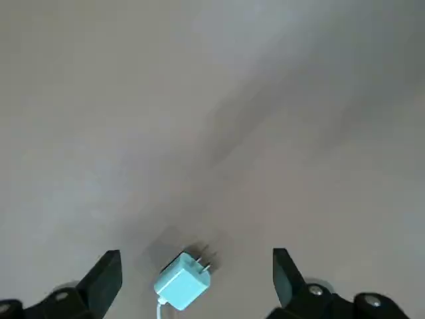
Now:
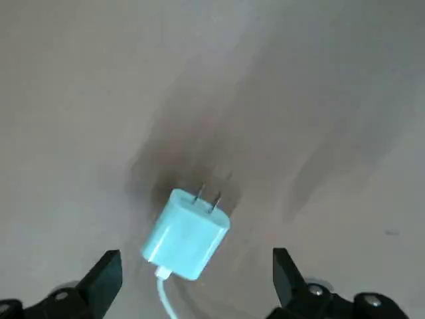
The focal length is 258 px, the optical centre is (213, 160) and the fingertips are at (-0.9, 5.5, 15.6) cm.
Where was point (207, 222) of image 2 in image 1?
[196, 280]
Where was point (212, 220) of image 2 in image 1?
[199, 279]
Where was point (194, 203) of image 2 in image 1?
[191, 265]
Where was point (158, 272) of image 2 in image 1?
[159, 299]
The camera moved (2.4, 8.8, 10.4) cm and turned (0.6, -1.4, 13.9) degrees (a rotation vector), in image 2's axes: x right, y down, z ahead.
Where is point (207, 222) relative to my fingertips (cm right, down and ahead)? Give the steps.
Same point in image 1: (196, 280)
Lens distortion: small
With the camera's turn undone = (196, 280) rotated by (-0.6, 1.4, -13.9) degrees = (232, 283)
Parallax in y = 283 - 222 = 61 px
Pixels from centre = 283 - 160 = 123 px
Depth = (focal length * move down - pixels from centre * move ahead) / parallax = (258 * 8.8 - 123 * 10.4) / 61 = (2270.4 - 1279.2) / 61 = 991.2 / 61 = 16.2 cm
Right of the camera = (x - centre x) * depth / focal length = (207 - 213) * 16.2 / 258 = -0.4 cm
Down from the camera = (y - centre y) * depth / focal length = (222 - 160) * 16.2 / 258 = 3.9 cm
Offset = (right, down, depth) - fingertips = (-0.4, 3.9, 16.2) - (-0.9, 5.5, 15.6) = (0.5, -1.6, 0.6) cm
Is that point where the fingertips would close? maybe
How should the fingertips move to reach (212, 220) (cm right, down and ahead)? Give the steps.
Same point in image 1: (199, 279)
Lens distortion: small
With the camera's turn undone = (199, 279) rotated by (-0.6, 1.4, -13.9) degrees = (235, 281)
Parallax in y = 281 - 220 = 61 px
Pixels from centre = 281 - 160 = 121 px
Depth = (focal length * move down - pixels from centre * move ahead) / parallax = (258 * 8.8 - 121 * 10.4) / 61 = (2270.4 - 1258.4) / 61 = 1012 / 61 = 16.6 cm
Right of the camera = (x - centre x) * depth / focal length = (212 - 213) * 16.6 / 258 = -0.1 cm
Down from the camera = (y - centre y) * depth / focal length = (220 - 160) * 16.6 / 258 = 3.9 cm
Offset = (right, down, depth) - fingertips = (-0.1, 3.9, 16.6) - (-0.9, 5.5, 15.6) = (0.8, -1.6, 1.0) cm
Is that point where the fingertips would close? maybe
